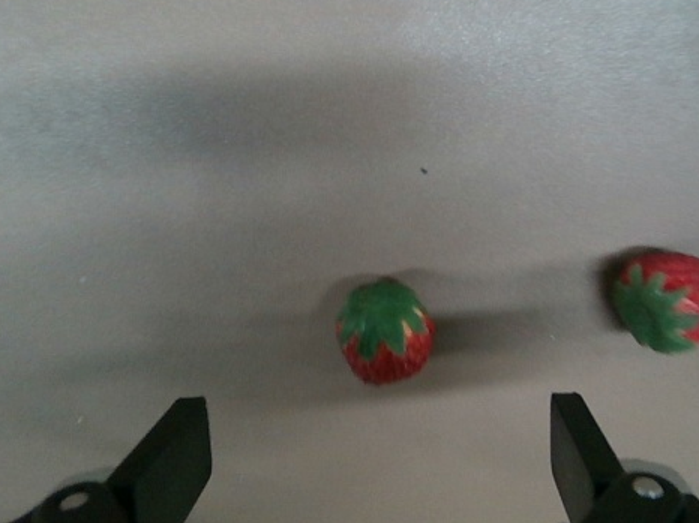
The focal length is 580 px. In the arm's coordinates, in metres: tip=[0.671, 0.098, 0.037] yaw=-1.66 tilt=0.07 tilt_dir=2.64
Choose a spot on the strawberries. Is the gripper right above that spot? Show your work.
Strawberries: at (386, 331)
Going straight down, the gripper lands at: (384, 382)
Offset right in the picture ≈ 0.001 m
Offset up in the picture ≈ 0.016 m
Picture right, in the arm's axes = (cos(yaw), sin(yaw)) = (cos(-1.66), sin(-1.66)) = (-0.089, -0.996)
Picture up, in the arm's axes = (-sin(yaw), cos(yaw)) = (0.996, -0.089)
Move = offset right × picture right + offset up × picture up = 0.001 × (-0.089, -0.996) + 0.016 × (0.996, -0.089) = (0.016, -0.002) m
Target = tip + move = (0.671, 0.098) + (0.016, -0.002) = (0.687, 0.096) m
Distance to move = √(0.016² + (-0.002)²) = 0.016 m
Lined up (within 0.02 m)? 0.016 < 0.02, so yes
